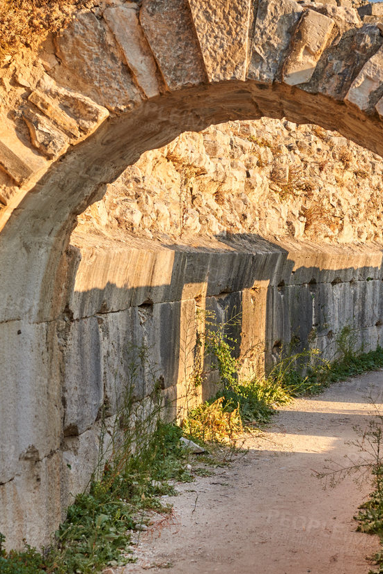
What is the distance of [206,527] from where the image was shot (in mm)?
6173

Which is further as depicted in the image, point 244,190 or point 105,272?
point 244,190

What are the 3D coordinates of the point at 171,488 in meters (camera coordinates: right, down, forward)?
(-0.17, 1.75, 6.98)

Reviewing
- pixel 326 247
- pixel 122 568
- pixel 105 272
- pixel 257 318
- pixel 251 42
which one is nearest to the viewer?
pixel 251 42

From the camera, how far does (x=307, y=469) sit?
309 inches

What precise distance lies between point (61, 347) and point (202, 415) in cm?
373

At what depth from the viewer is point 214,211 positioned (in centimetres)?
1141

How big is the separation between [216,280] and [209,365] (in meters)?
1.03

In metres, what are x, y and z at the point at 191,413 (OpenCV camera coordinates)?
(0.00, 1.42, 9.04)

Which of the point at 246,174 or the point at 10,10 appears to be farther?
the point at 246,174

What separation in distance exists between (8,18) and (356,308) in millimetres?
11026

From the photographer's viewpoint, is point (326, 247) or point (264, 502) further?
point (326, 247)

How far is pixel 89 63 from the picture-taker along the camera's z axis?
437cm

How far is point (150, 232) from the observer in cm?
896

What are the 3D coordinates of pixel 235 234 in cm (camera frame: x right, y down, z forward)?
(62, -74, 1142)

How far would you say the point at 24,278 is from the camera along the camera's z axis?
4.98m

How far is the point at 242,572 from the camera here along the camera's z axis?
208 inches

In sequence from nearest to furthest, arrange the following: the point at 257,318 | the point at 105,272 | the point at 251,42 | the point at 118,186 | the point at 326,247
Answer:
the point at 251,42
the point at 105,272
the point at 118,186
the point at 257,318
the point at 326,247

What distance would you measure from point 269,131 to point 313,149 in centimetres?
143

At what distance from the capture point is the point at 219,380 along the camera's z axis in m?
10.0

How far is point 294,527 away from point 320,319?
24.2 ft

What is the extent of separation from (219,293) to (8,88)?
5641mm

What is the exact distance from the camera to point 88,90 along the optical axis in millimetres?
4353
